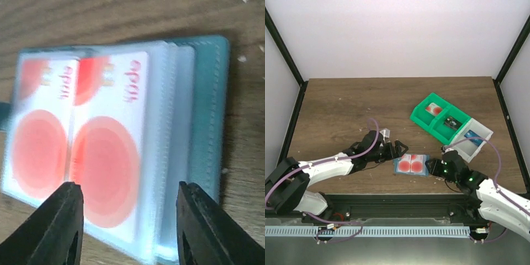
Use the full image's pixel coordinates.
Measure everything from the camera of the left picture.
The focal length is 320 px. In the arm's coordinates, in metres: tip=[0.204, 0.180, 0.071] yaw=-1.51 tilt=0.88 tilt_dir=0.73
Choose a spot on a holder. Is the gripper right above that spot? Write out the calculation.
Holder: at (211, 105)
Going straight down, the gripper lands at: (208, 187)
Offset right in the picture ~ 0.009 m
Offset up in the picture ~ 0.036 m
Picture right, in the arm's axes = (cos(yaw), sin(yaw)) = (cos(-1.51), sin(-1.51)) = (0.061, -0.998)
Picture up, in the arm's axes = (-sin(yaw), cos(yaw)) = (0.998, 0.061)
Move = offset right * picture right + offset up * picture up = 0.009 * (0.061, -0.998) + 0.036 * (0.998, 0.061) = (0.036, -0.007) m
Target = tip + move = (0.204, 0.180) + (0.036, -0.007) = (0.240, 0.173) m
Distance to move = sqrt(0.036**2 + (-0.007)**2) = 0.037 m
Lined up (within 0.02 m)? 0.037 >= 0.02, so no
